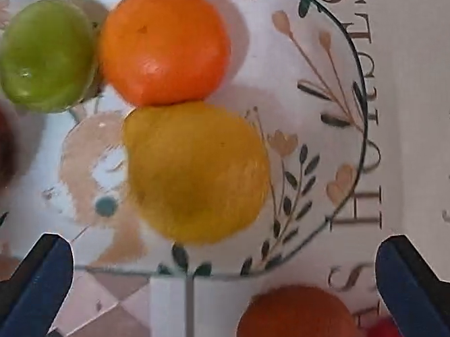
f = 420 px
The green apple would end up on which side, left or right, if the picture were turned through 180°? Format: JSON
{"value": "right"}
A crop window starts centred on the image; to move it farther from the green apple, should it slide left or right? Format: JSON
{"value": "right"}
